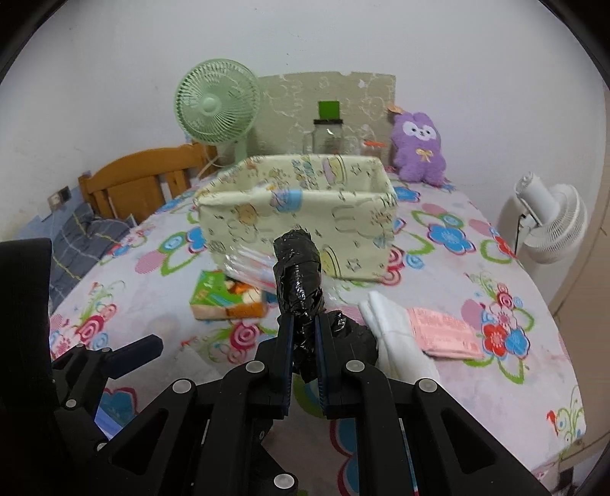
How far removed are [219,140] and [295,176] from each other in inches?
11.30

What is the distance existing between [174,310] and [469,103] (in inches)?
33.01

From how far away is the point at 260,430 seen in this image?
3.29 inches

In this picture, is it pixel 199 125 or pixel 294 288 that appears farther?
pixel 199 125

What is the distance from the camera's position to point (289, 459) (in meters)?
0.112

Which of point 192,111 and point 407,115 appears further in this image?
point 407,115

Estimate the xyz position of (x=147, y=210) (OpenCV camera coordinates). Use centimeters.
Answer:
(-68.4, -22.6, 85.0)

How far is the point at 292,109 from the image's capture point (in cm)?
57.8

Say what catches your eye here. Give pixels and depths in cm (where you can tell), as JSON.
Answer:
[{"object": "black plastic-wrapped roll", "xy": [299, 273], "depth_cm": 13.0}, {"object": "green fan", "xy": [217, 103], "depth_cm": 39.3}, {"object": "white fan", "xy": [549, 225]}, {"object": "pale yellow fabric box", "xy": [305, 214], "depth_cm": 20.3}, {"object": "pink packet", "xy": [446, 332], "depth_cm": 17.5}]

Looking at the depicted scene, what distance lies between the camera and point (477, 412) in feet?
0.373

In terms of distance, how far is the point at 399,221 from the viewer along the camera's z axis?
1.135ft

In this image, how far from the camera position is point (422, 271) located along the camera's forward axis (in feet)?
0.817

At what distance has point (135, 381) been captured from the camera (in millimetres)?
152

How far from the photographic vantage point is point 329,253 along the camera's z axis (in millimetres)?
225

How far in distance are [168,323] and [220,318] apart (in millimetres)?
63

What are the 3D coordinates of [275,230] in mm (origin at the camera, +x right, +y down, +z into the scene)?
(-26, -29, 219)

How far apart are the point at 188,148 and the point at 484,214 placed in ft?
3.403

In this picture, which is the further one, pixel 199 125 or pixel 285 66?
pixel 285 66
